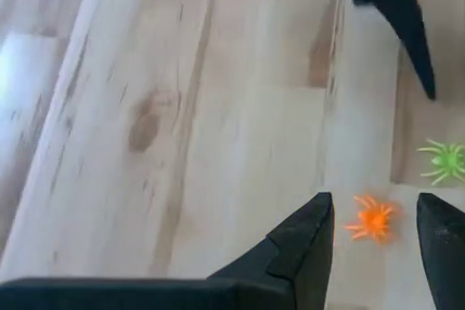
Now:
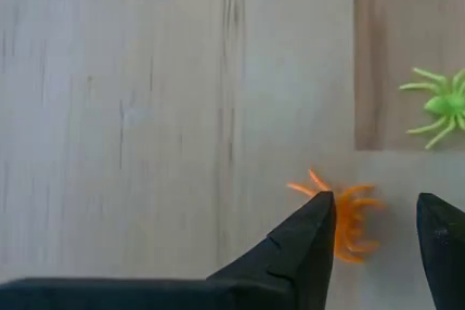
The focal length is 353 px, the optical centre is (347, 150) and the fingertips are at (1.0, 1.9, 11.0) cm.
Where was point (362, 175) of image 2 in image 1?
[392, 196]
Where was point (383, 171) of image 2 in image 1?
[404, 195]
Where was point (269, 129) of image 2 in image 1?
[343, 168]
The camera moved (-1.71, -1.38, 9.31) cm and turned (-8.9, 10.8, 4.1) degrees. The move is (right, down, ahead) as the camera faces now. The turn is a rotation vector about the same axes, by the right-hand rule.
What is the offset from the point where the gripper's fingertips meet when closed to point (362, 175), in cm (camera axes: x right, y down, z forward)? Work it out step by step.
Match in image 1: (392, 196)
Lens distortion: small
With the camera's turn undone = (392, 196) rotated by (8.9, -10.8, -4.1) degrees = (326, 140)
Shift in x = 326 - 362 = -36 px
Pixels from centre = 326 - 347 = -21 px
Depth = (focal length * move right - pixels from centre * move ahead) / shift = (353 * (-1.71) - (-21) * 9.31) / (-36) = (-603.63 - (-195.51)) / (-36) = -408.12 / (-36) = 11.3 cm
Right of the camera = (x - centre x) * depth / focal length = (362 - 347) * 11.3 / 353 = 0.5 cm
Down from the camera = (y - centre y) * depth / focal length = (175 - 150) * 11.3 / 353 = 0.8 cm
Offset = (right, down, depth) - fingertips = (0.5, 0.8, 11.3) - (1.0, 1.9, 11.0) = (-0.5, -1.1, 0.3) cm
Between the fingers? maybe
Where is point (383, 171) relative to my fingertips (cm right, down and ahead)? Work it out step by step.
Match in image 1: (404, 195)
Lens distortion: small
With the camera's turn undone = (404, 195) rotated by (8.9, -10.8, -4.1) degrees = (338, 138)
Shift in x = 338 - 383 = -45 px
Pixels from centre = 338 - 347 = -9 px
Depth = (focal length * move right - pixels from centre * move ahead) / shift = (353 * (-1.71) - (-9) * 9.31) / (-45) = (-603.63 - (-83.79)) / (-45) = -519.84 / (-45) = 11.6 cm
Right of the camera = (x - centre x) * depth / focal length = (383 - 347) * 11.6 / 353 = 1.2 cm
Down from the camera = (y - centre y) * depth / focal length = (171 - 150) * 11.6 / 353 = 0.7 cm
Offset = (right, down, depth) - fingertips = (1.2, 0.7, 11.6) - (1.0, 1.9, 11.0) = (0.2, -1.2, 0.6) cm
Between the fingers? maybe
